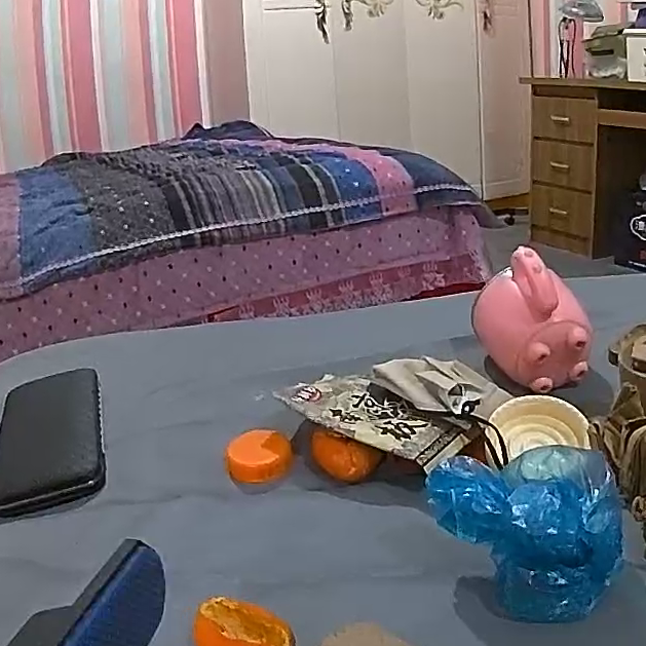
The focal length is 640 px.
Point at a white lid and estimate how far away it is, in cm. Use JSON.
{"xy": [535, 422], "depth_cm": 37.1}
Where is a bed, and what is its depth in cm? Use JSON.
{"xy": [9, 269], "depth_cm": 96.7}
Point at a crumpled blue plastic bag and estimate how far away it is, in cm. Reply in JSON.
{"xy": [538, 528], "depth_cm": 24.9}
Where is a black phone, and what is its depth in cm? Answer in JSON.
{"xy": [47, 438], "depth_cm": 37.2}
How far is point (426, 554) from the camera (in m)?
0.302
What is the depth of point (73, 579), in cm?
27.8
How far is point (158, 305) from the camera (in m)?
1.138
